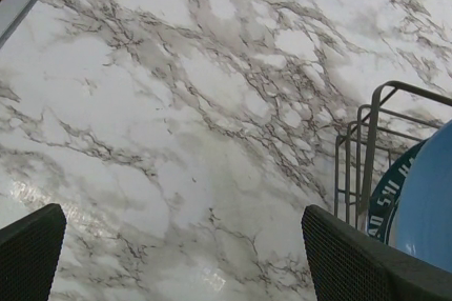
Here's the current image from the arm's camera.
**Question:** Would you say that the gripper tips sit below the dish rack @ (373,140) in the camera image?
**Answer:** Yes.

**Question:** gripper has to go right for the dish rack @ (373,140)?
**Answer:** Yes.

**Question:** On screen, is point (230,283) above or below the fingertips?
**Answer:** Below.

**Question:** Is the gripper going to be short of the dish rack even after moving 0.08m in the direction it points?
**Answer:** Yes.

